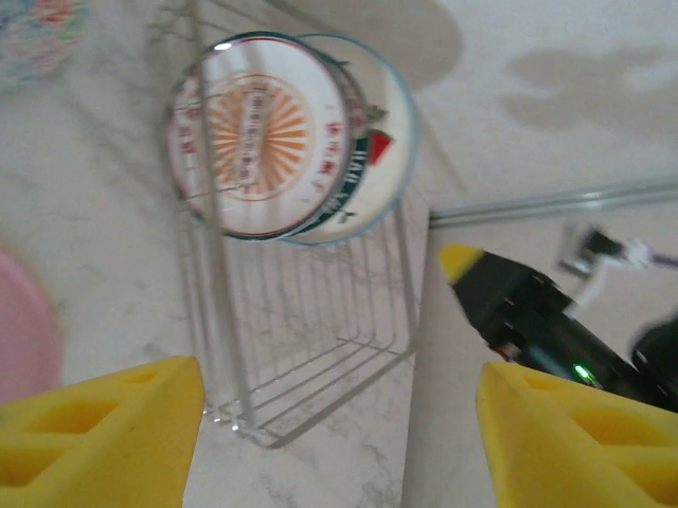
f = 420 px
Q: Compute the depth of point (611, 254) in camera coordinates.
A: around 308 mm
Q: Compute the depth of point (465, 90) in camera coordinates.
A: around 602 mm
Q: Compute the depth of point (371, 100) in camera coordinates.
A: around 401 mm
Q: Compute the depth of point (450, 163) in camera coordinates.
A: around 775 mm
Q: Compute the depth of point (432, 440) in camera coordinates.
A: around 790 mm
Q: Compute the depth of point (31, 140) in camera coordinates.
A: around 309 mm
